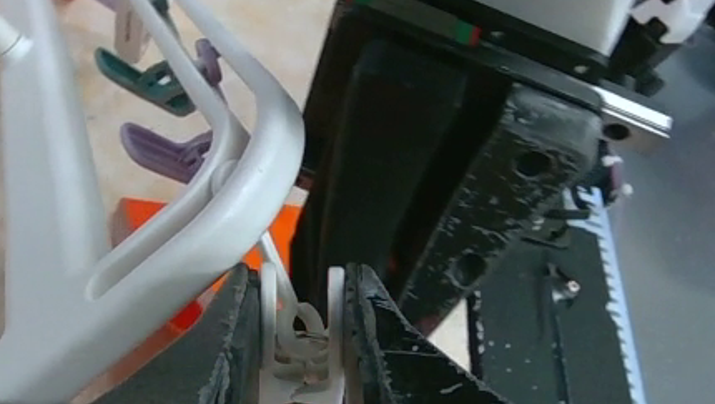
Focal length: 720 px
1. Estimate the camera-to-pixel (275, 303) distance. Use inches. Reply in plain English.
Estimated at 5.5 inches.
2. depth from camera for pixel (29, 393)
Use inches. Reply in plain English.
Looks like 5.2 inches.
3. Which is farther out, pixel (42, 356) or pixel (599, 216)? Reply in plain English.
Pixel (599, 216) is the farther one.
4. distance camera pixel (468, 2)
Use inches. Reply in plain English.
Estimated at 6.2 inches.
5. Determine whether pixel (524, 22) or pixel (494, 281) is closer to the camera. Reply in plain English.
Should be pixel (524, 22).
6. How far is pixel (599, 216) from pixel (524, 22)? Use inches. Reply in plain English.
Around 17.6 inches, point to point.
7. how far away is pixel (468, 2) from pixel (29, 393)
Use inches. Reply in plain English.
Around 4.7 inches.
